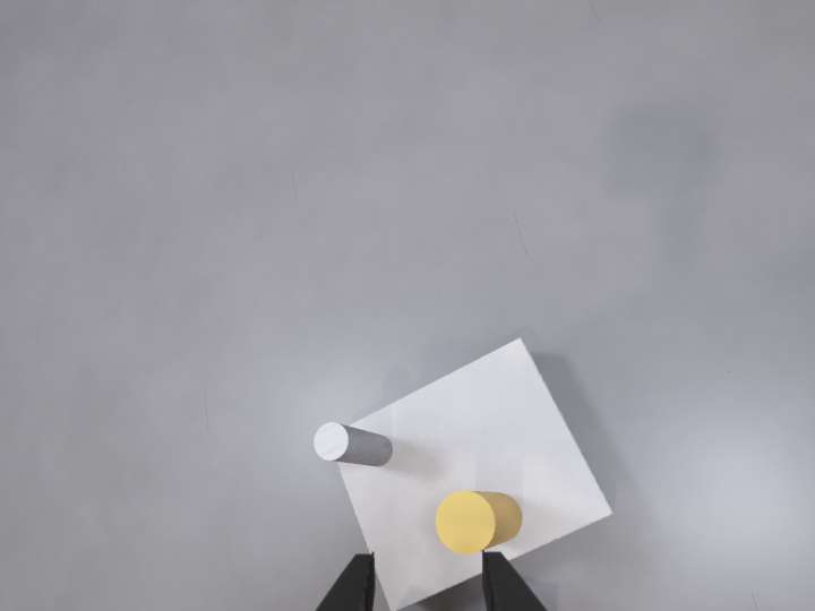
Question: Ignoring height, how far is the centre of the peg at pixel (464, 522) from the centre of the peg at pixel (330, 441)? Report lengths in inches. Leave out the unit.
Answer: 2.6

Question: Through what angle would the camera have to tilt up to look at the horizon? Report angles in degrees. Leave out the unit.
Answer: 65

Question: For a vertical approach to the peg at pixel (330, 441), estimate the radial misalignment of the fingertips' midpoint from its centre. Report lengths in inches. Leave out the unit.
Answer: 2.9

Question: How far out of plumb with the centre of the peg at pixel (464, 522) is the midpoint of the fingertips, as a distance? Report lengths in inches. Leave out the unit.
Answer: 0.4

